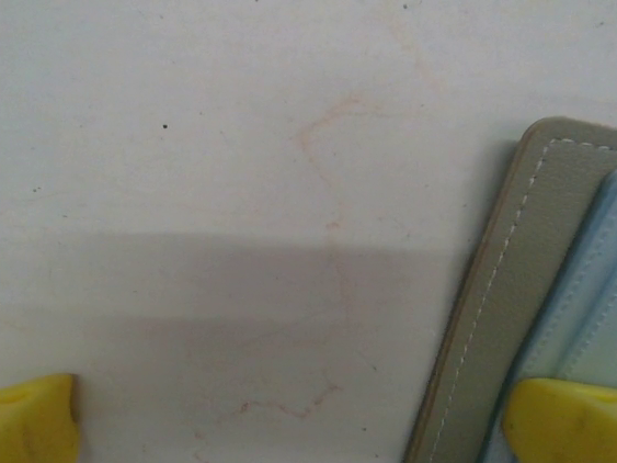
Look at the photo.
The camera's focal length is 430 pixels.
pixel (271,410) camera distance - 3.4 inches
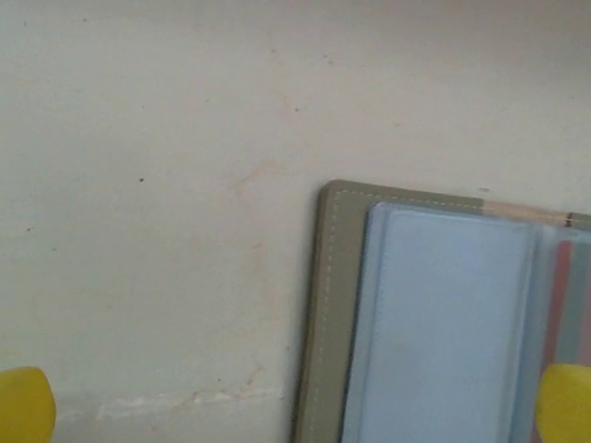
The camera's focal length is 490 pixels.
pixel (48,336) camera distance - 4.7 inches
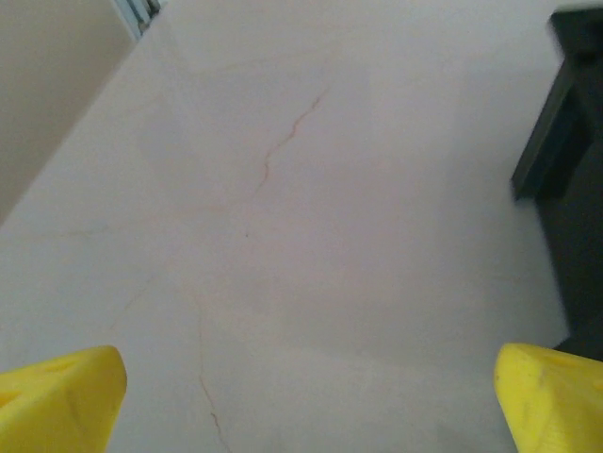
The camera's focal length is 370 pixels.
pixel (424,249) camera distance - 7.4 inches
